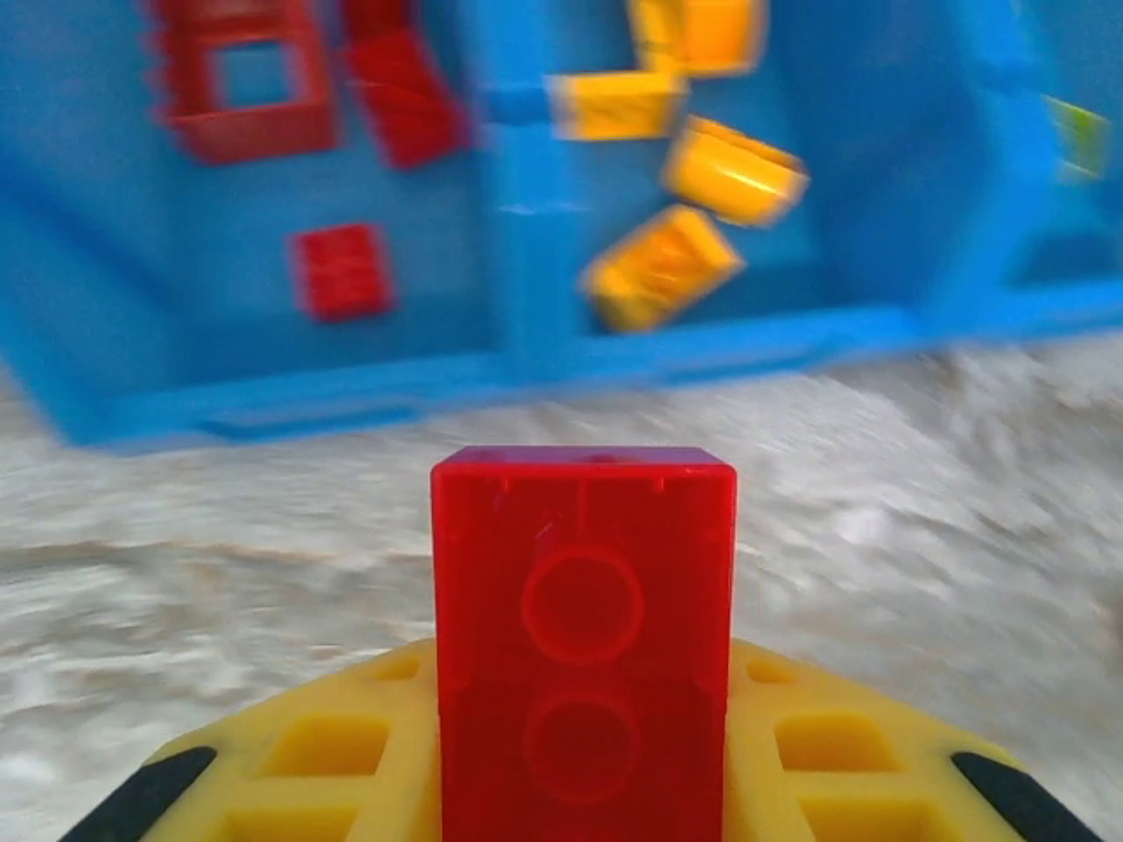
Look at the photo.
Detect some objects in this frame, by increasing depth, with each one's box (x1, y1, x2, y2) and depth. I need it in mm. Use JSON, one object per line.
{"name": "blue plastic bin", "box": [0, 0, 1056, 447], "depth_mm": 265}
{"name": "yellow toy brick", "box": [663, 116, 809, 226], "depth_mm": 280}
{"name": "yellow toy brick", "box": [584, 205, 744, 332], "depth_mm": 282}
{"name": "yellow toy brick", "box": [551, 72, 684, 140], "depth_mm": 286}
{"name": "yellow toy brick", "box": [628, 0, 683, 77], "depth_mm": 292}
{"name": "yellow toy brick", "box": [681, 0, 769, 77], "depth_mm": 293}
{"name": "blue plastic bin", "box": [995, 0, 1123, 339], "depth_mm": 326}

